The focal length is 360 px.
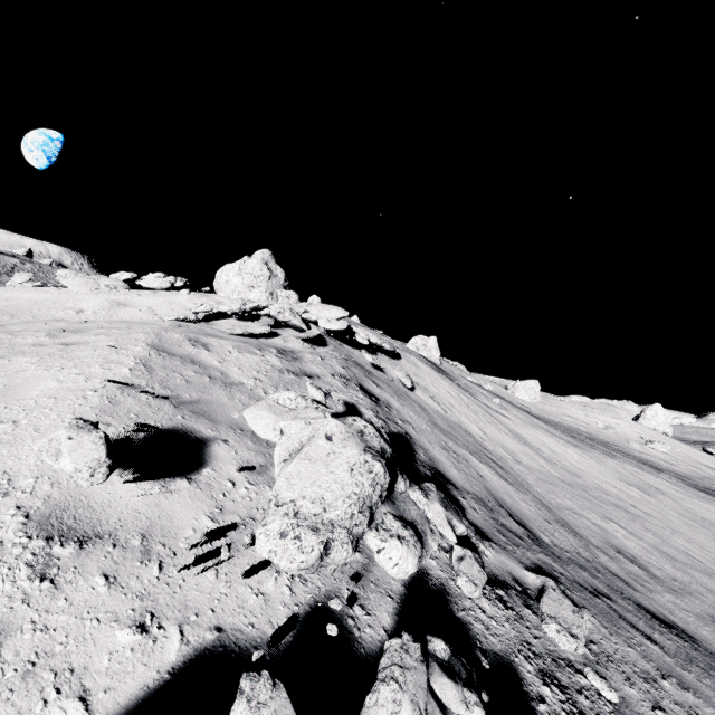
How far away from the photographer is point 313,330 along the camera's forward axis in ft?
37.3

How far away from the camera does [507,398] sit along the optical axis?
35.0m

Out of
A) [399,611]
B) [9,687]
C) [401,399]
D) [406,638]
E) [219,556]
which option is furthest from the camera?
[401,399]

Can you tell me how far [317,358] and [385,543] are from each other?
593cm

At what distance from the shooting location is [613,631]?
442 cm

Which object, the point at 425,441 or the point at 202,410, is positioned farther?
the point at 425,441

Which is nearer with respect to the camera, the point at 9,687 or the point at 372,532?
the point at 9,687

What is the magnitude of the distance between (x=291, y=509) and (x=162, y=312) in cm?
1270

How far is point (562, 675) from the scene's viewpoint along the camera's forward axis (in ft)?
10.9

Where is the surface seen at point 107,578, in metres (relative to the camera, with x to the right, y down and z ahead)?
(-1.62, 1.43, 2.31)

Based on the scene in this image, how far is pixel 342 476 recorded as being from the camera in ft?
9.80

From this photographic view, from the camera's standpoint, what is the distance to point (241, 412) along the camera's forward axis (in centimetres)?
520

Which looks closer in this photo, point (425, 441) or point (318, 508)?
point (318, 508)

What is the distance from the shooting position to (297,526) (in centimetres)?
247

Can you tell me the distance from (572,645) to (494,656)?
3.80 feet

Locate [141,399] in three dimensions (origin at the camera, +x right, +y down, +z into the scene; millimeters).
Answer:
(-2589, 502, 4281)

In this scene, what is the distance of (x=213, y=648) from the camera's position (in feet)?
7.23

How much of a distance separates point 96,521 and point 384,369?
10780mm

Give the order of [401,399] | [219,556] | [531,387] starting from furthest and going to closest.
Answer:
[531,387] > [401,399] > [219,556]

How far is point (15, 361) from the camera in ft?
16.2

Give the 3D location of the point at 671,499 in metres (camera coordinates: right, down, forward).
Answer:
(14.84, 6.72, 16.88)

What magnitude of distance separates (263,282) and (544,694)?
51.1 feet

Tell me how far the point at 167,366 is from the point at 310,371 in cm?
289
